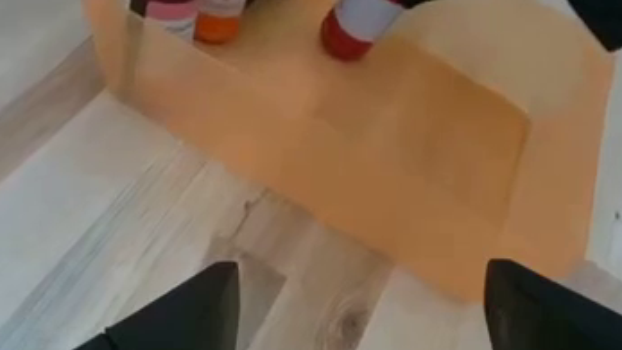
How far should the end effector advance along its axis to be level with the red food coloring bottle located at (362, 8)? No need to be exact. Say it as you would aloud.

Two hundred fifty millimetres.

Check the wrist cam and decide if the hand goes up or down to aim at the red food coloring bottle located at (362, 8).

Up.

